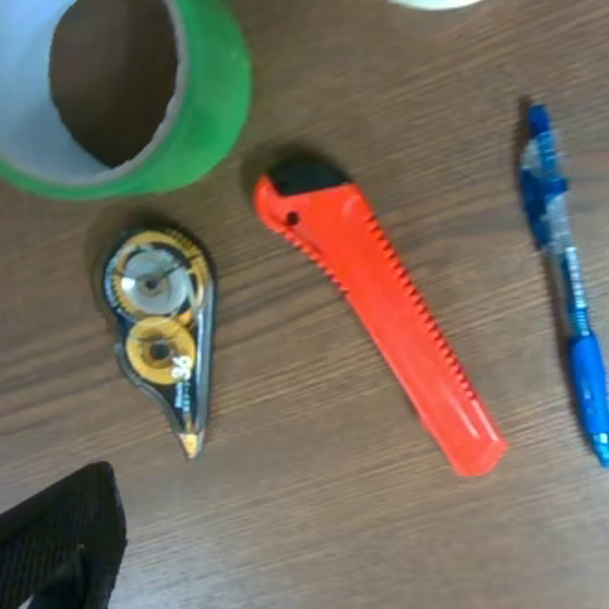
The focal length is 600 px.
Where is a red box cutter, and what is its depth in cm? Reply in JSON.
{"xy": [310, 202], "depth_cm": 22.2}
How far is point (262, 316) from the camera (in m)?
0.249
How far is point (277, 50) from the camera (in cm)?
22.8
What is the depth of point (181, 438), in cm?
25.3
